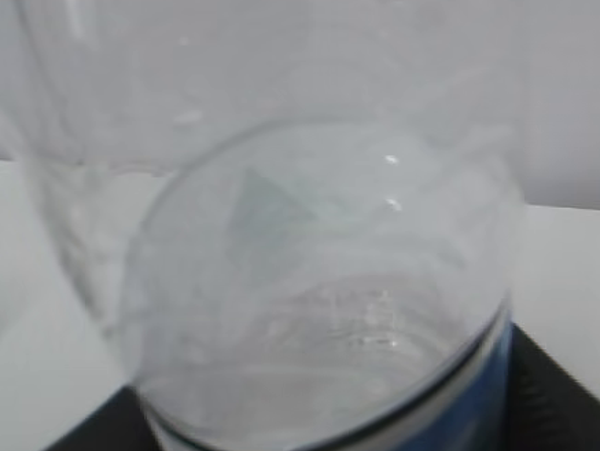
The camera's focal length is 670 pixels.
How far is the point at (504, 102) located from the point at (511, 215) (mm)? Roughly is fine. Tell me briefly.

~56 mm

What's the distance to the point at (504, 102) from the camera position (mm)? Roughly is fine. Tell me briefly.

Approximately 318 mm.

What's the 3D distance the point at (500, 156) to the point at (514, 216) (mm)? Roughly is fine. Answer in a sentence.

They're about 31 mm apart.

